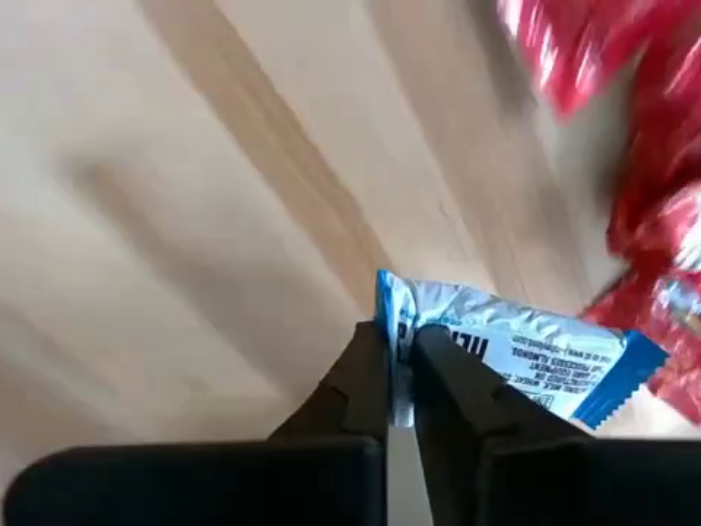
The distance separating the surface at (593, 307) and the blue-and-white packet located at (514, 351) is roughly 4 inches.
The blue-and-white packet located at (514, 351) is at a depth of 4 inches.
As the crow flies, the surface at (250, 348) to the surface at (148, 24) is 4 inches.
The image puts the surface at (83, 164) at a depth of 5 inches.
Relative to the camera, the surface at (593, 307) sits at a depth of 7 inches.
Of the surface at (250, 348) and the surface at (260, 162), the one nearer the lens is the surface at (260, 162).
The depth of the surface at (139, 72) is 4 inches.
